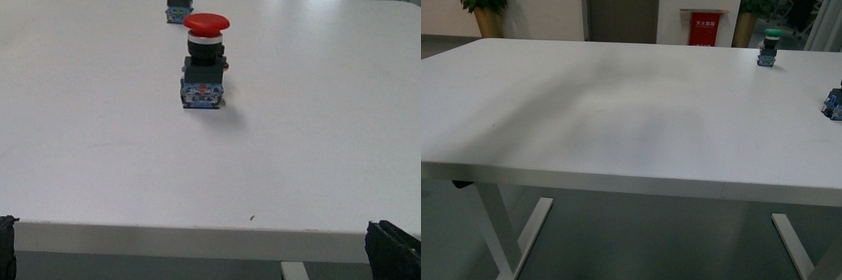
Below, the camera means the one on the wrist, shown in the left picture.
What's the along-axis gap between the gripper tips and the red-capped switch at <205, 62>?
[1] 0.261 m [2] 0.154 m [3] 0.091 m [4] 0.054 m
Answer: 1
The gripper needs to line up with the red-capped switch at <205, 62>; what side-to-side move does that take?
[1] 0.037 m to the left [2] 0.037 m to the right
Answer: 2
